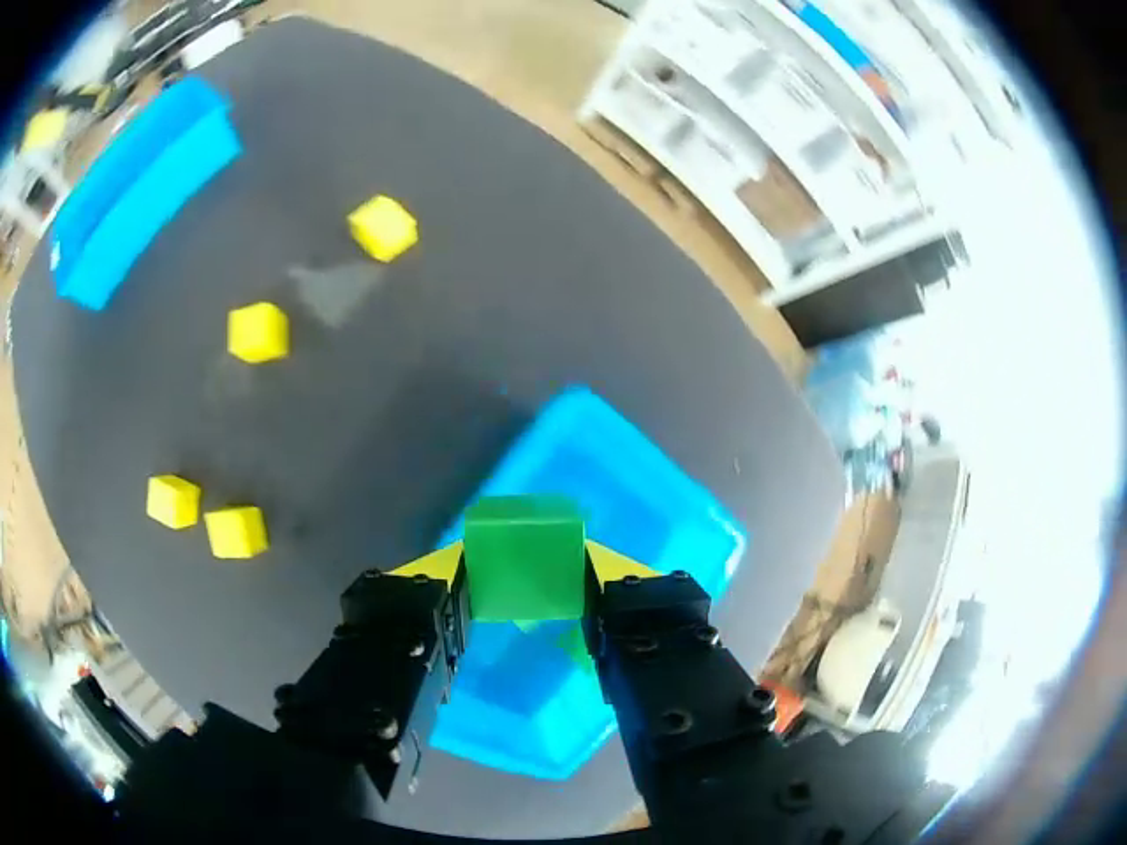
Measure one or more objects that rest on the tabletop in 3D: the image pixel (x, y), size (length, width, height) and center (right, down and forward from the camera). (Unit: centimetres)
- yellow cube: [257, 333], [3.8, 3.8, 3.1], [-20.2, -5.6, 18.4] cm
- yellow cube: [383, 227], [4.6, 3.7, 3.0], [-12.7, -13.7, 21.7] cm

